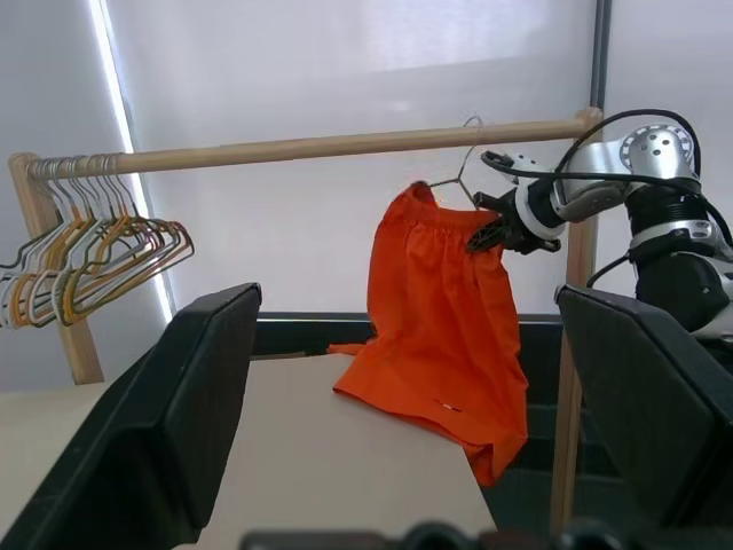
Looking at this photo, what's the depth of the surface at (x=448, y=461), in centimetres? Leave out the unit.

45.0

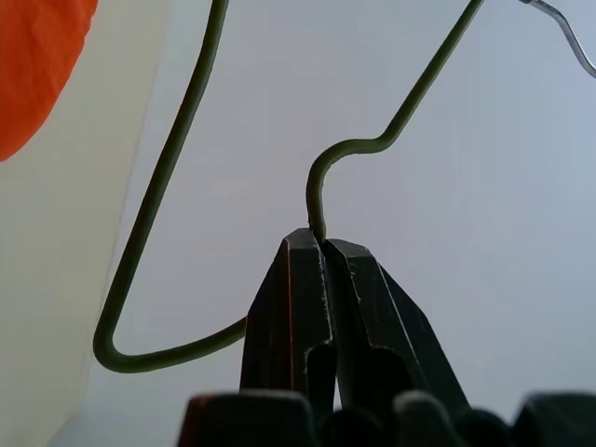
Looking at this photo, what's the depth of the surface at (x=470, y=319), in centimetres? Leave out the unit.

62.9

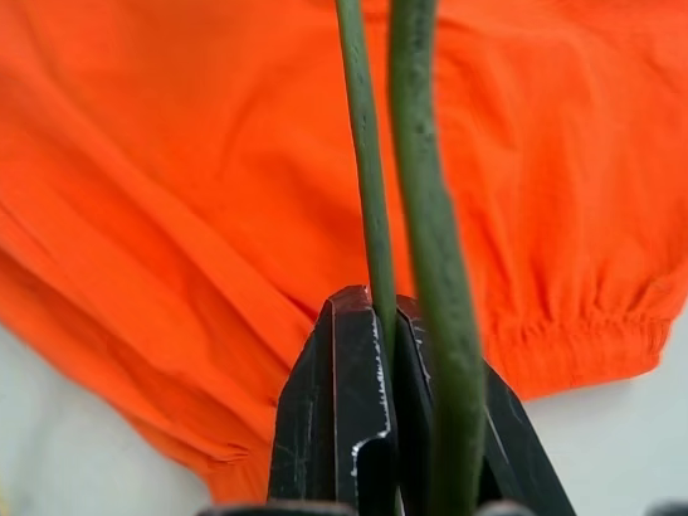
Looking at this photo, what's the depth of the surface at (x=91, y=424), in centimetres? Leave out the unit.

18.9

